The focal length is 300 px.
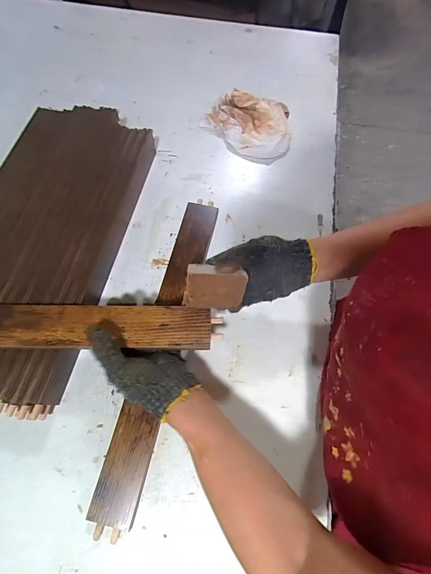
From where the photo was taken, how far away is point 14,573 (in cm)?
33.8

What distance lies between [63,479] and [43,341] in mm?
176

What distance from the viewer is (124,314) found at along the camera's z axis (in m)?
0.382

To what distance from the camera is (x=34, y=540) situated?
34.9 cm

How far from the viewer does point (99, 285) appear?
470 millimetres

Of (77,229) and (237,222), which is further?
(237,222)

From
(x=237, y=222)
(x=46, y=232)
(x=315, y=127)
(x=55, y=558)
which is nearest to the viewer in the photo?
(x=55, y=558)

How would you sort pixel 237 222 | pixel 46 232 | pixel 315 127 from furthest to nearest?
pixel 315 127 > pixel 237 222 > pixel 46 232

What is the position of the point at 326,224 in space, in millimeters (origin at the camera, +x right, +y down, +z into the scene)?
(192, -109, 520)

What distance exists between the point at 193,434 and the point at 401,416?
7.89 inches

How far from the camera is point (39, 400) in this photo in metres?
0.366

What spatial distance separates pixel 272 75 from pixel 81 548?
881 mm

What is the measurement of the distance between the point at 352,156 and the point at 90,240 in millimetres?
1695

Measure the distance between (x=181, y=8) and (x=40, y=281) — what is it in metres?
1.681

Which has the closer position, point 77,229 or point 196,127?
point 77,229

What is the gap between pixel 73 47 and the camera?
0.717 metres

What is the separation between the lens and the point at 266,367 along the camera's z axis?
1.414 ft

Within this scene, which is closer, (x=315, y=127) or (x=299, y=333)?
(x=299, y=333)

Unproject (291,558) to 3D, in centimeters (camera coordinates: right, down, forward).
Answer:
(6.0, 21.6, 23.9)

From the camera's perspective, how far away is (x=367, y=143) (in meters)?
1.747

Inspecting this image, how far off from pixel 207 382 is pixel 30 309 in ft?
0.821

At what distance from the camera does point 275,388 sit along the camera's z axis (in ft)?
1.375

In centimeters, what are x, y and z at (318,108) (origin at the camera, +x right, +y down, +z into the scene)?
(21.6, -37.5, 62.9)
